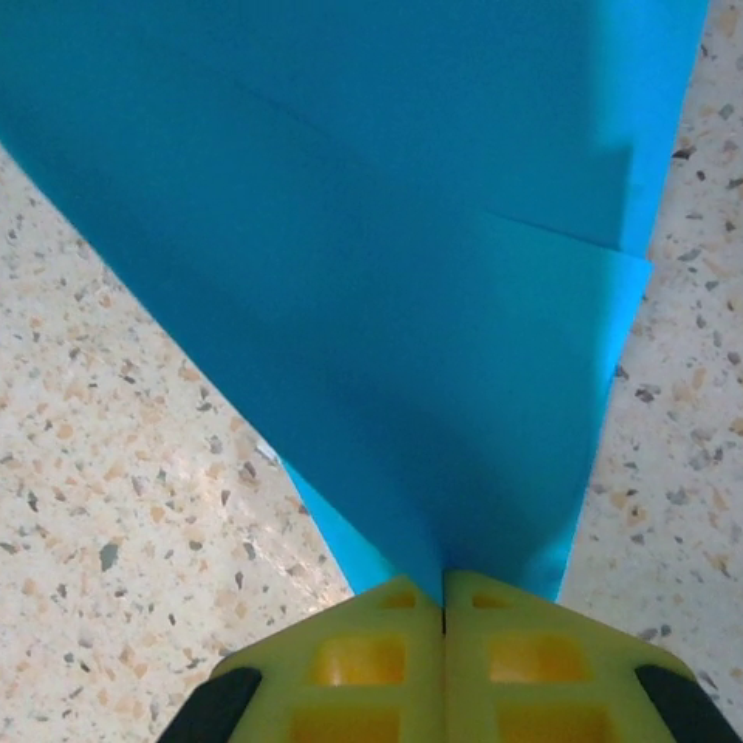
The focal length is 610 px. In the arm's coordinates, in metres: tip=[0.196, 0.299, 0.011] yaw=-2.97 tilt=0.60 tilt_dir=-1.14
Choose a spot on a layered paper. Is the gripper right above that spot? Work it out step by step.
Layered paper: pixel (404, 279)
Spot straight below the gripper: (449, 598)
Gap right in the picture ~ -0.006 m
Gap up in the picture ~ 0.050 m
Picture right, in the arm's axes = (cos(yaw), sin(yaw)) = (cos(-2.97), sin(-2.97)) = (-0.985, -0.171)
Picture up, in the arm's axes = (-sin(yaw), cos(yaw)) = (0.171, -0.985)
Move = gap right * picture right + gap up * picture up = -0.006 * (-0.985, -0.171) + 0.050 * (0.171, -0.985) = (0.014, -0.048) m
Target = tip + move = (0.196, 0.299) + (0.014, -0.048) = (0.210, 0.251) m
Distance to move = sqrt(0.014**2 + (-0.048)**2) = 0.050 m
Lined up (within 0.02 m)? 0.050 >= 0.02, so no
